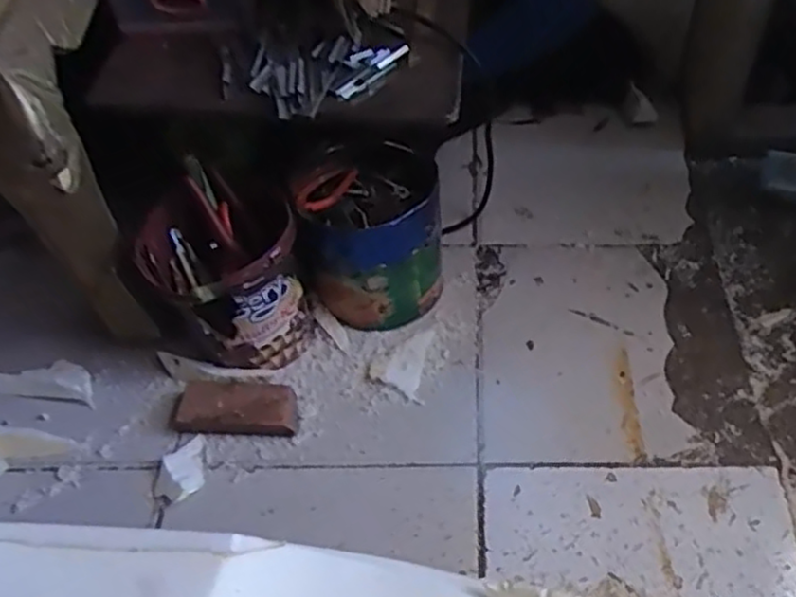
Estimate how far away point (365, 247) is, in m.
0.697
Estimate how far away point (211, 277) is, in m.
0.648
